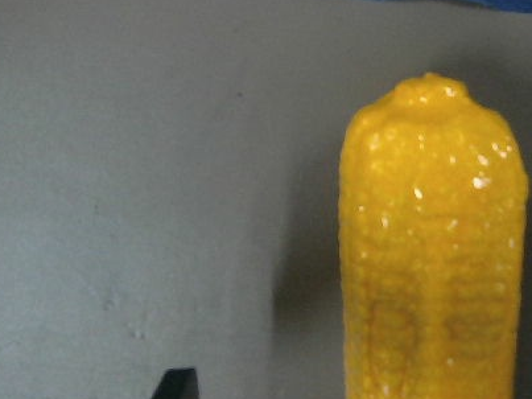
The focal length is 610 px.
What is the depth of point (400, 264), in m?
0.13
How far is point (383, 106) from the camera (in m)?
0.13
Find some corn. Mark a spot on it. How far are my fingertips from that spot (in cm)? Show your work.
Where the fingertips would meet: at (370, 388), depth: about 16.0 cm
Corn: at (433, 176), depth: about 12.4 cm
Ahead = object depth - fingertip depth = 12.4 - 16.0 = -3.6 cm
Right of the fingertips: about 1.1 cm
Down from the fingertips: about -5.6 cm
Total distance = sqrt(ahead^2 + right^2 + down^2) = sqrt((-3.6)^2 + 1.1^2 + (-5.6)^2) = 6.7 cm
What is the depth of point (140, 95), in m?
0.16
